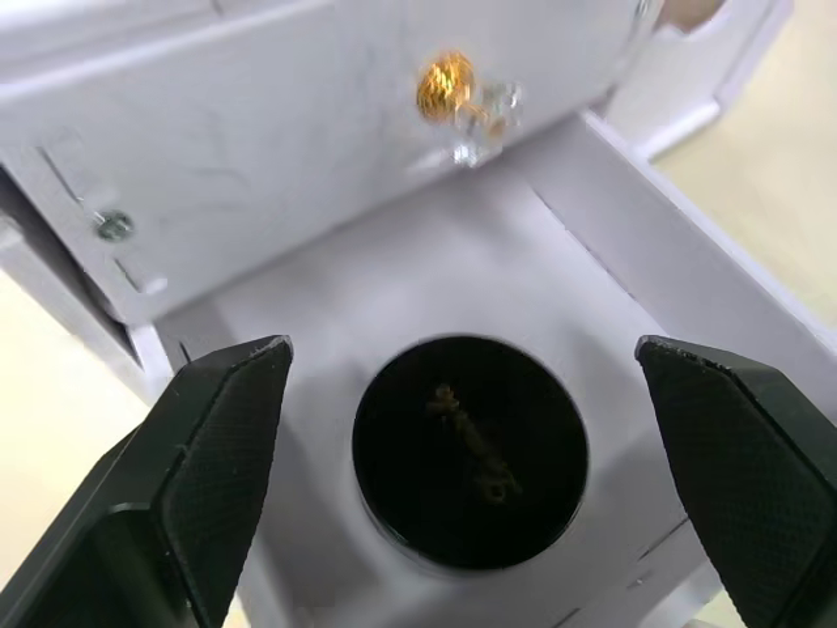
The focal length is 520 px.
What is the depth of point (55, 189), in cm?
7.5
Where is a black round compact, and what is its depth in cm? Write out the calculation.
Position in the image: (472, 454)
Opposite edges: (470, 336), (470, 568)
Apparent span = 568 − 336 = 232 px
Physical span ≈ 4.6 cm
Depth = focal length × physical span ÷ apparent span = 520 × 4.6 ÷ 232 = 10.3 cm
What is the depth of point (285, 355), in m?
0.101
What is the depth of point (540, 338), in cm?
15.5
